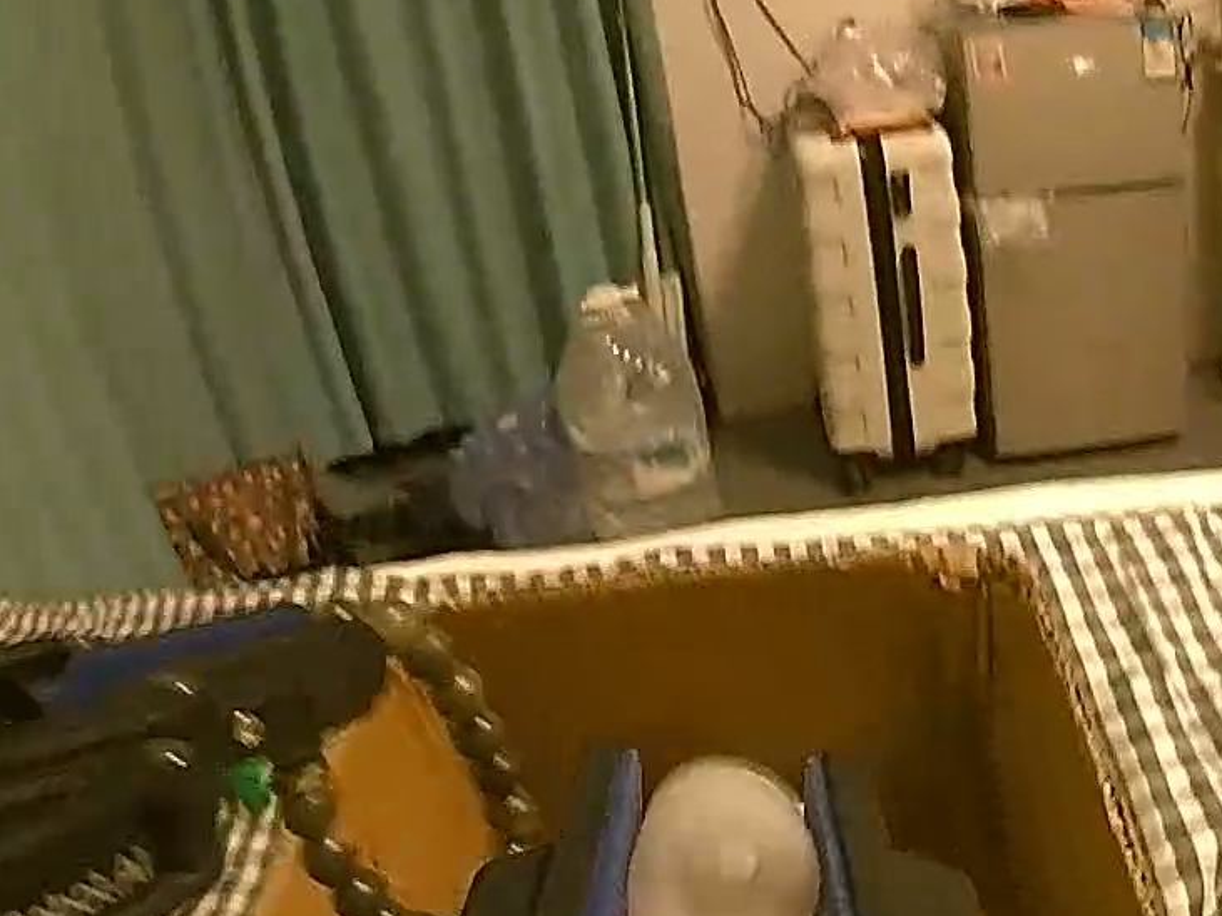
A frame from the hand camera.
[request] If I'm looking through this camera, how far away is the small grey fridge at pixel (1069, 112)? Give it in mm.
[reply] About 1532mm
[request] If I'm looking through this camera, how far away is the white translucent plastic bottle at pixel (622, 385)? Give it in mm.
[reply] About 1634mm
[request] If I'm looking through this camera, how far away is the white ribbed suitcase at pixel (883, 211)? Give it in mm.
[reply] About 1604mm
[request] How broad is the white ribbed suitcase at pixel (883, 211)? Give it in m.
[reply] About 0.259m
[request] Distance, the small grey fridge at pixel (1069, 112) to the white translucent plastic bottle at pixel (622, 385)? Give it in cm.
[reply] About 85.7cm
